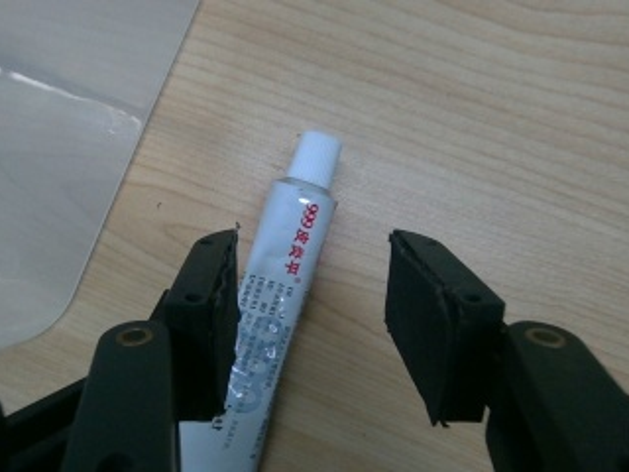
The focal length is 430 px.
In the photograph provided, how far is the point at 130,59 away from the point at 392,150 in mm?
98

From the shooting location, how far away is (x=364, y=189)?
14.8 centimetres

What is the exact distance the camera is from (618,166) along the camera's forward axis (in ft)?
0.501

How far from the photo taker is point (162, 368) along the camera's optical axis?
0.194ft

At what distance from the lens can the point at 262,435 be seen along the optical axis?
0.129m

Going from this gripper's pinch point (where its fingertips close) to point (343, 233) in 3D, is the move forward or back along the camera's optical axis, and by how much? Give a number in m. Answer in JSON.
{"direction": "forward", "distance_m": 0.034}

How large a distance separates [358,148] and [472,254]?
53 mm

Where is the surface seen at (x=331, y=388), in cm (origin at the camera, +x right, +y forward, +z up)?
(0.5, 14.3, -5.1)

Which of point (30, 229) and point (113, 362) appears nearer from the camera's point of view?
point (113, 362)

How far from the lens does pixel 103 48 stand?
14.7cm

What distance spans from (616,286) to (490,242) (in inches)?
1.70

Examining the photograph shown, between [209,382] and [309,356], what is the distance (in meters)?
0.074

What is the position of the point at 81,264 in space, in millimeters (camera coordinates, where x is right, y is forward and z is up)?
(-81, 142, -10)

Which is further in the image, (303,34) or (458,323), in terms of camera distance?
(303,34)

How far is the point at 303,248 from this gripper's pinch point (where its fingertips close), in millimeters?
15

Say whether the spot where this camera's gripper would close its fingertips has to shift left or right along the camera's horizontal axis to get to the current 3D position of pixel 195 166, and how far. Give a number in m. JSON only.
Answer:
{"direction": "left", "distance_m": 0.041}

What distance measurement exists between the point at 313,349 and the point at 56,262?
94 millimetres

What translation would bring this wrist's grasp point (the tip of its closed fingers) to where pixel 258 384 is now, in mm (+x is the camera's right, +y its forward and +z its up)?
(-16, 14, -38)

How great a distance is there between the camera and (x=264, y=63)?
0.493 ft

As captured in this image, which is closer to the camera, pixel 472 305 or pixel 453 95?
pixel 472 305

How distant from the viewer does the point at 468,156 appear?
15.1 cm

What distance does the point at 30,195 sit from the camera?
0.466ft

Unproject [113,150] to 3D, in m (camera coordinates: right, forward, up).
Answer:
(-0.071, 0.144, 0.030)

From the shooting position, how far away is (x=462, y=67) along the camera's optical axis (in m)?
0.153

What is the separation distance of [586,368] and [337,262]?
0.293 feet
